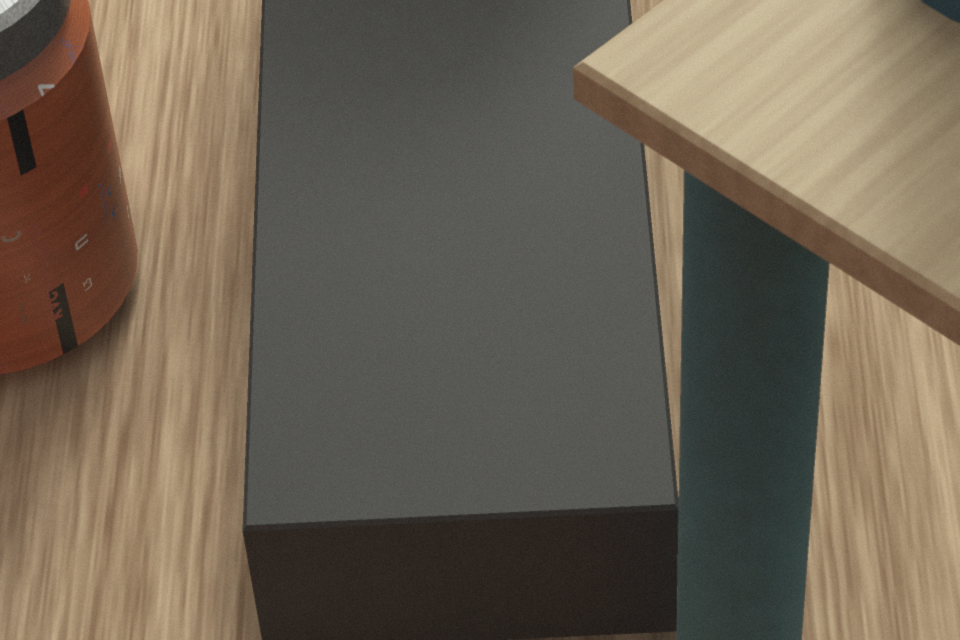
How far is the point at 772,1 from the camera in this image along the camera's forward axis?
38.3cm

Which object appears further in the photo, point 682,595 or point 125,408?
point 125,408

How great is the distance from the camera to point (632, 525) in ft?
1.649

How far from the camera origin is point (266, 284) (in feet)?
1.771

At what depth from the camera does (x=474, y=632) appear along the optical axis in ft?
1.726

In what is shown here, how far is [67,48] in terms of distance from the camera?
21.00 inches

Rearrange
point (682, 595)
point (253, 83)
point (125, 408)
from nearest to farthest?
point (682, 595), point (125, 408), point (253, 83)

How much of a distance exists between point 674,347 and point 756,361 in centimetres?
15.2

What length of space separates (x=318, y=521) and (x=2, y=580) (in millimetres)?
80

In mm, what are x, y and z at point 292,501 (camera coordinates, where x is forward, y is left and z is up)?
(504, 34, -33)

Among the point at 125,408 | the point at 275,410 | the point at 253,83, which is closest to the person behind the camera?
the point at 275,410

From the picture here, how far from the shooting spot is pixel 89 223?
55.9cm

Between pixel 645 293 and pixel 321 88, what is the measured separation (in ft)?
0.292

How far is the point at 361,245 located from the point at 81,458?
0.244 ft

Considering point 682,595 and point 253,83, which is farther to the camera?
point 253,83

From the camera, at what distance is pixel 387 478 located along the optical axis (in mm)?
506

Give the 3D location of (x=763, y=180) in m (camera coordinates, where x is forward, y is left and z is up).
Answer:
(0.361, -0.037, 0.018)

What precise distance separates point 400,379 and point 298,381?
0.064 ft

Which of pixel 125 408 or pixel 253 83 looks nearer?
pixel 125 408

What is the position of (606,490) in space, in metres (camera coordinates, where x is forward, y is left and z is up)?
(0.502, -0.023, -0.031)

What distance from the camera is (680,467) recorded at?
46.0cm

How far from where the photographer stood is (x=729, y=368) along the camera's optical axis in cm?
42.8
